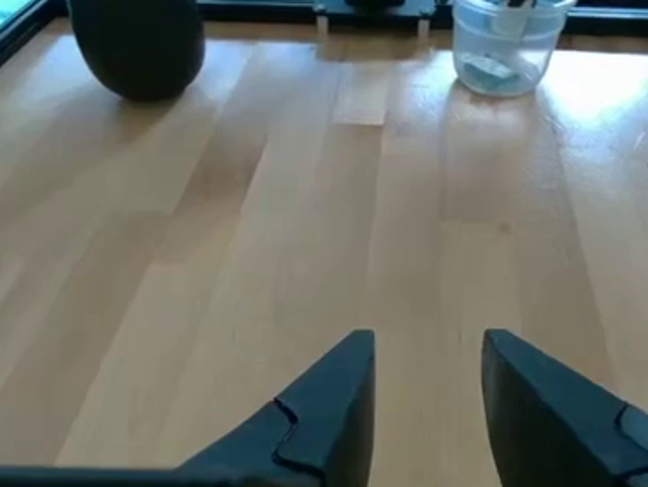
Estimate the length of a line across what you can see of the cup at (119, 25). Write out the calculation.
Physical size ≈ 9.9 cm
Endpoints: (75, 35), (198, 10)
Size in the image = √((198 - 75)² + (35 - 10)²) = 126 px
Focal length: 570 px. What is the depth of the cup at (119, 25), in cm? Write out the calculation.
Depth = focal length · physical size / size in the image = 570 · 9.9 / 126 = 44.8 cm
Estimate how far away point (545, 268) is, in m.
0.364
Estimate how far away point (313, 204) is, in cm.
40.8
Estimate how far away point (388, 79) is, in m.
0.534
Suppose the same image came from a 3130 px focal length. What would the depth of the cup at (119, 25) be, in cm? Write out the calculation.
Depth = focal length · physical size / size in the image = 3130 · 9.9 / 126 = 245.9 cm
